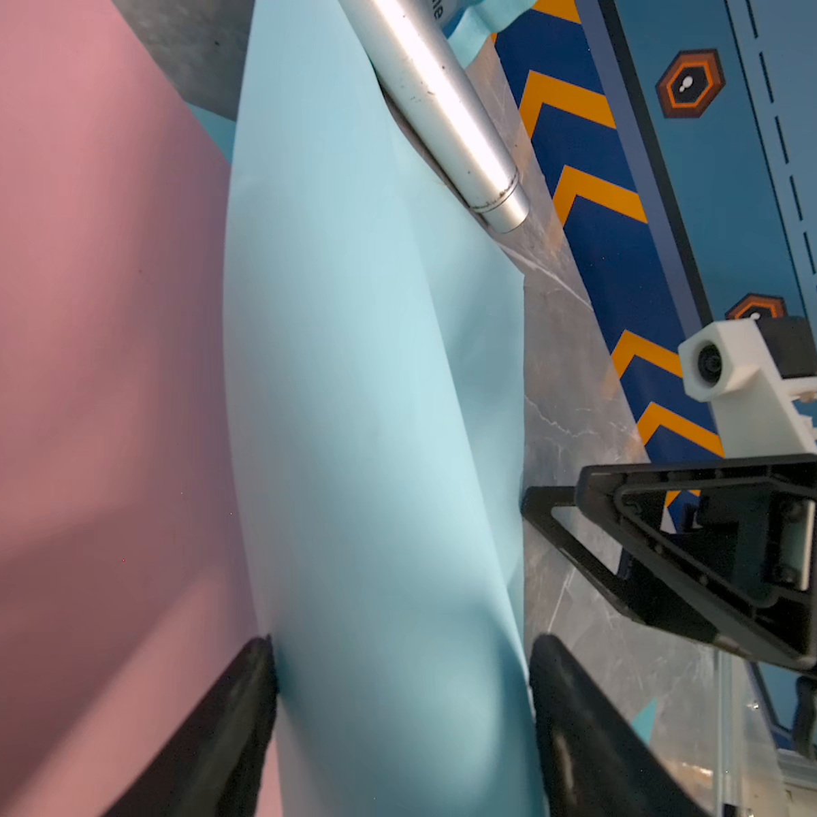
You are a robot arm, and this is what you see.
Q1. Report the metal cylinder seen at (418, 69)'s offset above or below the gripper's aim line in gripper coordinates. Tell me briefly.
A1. Go 11.9 cm up.

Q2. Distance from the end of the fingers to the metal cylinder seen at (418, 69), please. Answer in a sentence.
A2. The metal cylinder seen at (418, 69) sits 21.7 cm from the gripper's fingertips.

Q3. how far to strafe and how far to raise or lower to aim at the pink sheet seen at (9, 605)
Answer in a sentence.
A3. Aligning the claw with the pink sheet in the gripper's frame takes 7.7 cm to the left and 1.5 cm up.

